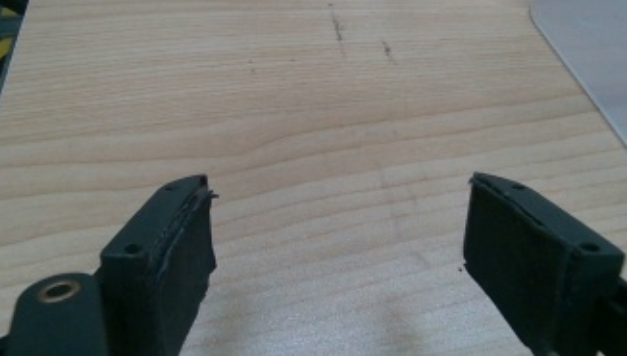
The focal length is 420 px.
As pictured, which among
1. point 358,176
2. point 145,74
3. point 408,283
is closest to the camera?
point 408,283

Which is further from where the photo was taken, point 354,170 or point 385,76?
point 385,76

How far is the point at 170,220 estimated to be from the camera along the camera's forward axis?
7.5 cm

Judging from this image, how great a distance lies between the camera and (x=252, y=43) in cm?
18.8

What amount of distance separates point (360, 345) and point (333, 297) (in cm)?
1.5

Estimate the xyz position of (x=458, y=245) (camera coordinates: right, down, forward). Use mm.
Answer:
(47, 22, 137)

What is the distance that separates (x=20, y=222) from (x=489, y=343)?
151 mm

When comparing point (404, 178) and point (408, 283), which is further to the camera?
point (404, 178)

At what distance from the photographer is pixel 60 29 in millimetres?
187

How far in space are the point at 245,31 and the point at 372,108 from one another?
7.2 cm

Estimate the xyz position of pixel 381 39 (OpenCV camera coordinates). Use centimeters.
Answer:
(3.1, -6.4, 19.4)

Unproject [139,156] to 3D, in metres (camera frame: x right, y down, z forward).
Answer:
(-0.064, -0.008, 0.150)

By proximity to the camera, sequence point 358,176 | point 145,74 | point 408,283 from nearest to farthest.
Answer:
point 408,283, point 358,176, point 145,74

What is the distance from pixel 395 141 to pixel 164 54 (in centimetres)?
10.7

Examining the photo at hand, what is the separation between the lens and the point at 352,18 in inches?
7.98

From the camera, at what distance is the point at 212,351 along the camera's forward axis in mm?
114

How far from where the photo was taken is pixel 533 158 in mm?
159

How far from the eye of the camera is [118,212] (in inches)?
5.37

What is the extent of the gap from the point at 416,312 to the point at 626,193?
93mm

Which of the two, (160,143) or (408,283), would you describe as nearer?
(408,283)

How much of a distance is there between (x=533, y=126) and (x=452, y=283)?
0.080m

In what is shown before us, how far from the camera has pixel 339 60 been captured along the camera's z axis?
0.185 meters

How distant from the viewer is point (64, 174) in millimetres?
143
